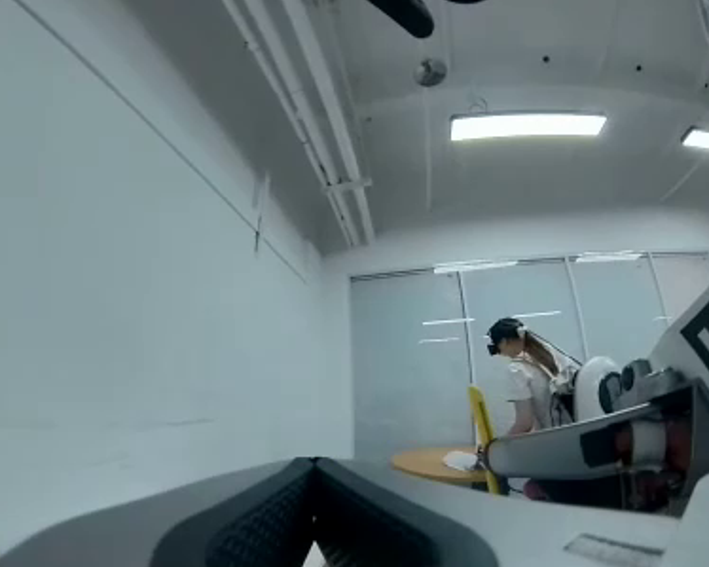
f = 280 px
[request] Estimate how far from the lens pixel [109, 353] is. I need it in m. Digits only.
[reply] 0.628
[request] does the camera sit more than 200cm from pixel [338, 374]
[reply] Yes
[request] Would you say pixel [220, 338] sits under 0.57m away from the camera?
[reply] No
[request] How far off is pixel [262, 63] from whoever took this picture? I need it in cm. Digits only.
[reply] 123.7
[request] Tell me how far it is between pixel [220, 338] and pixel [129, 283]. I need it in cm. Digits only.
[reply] 51.8
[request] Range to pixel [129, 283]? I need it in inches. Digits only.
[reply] 29.4
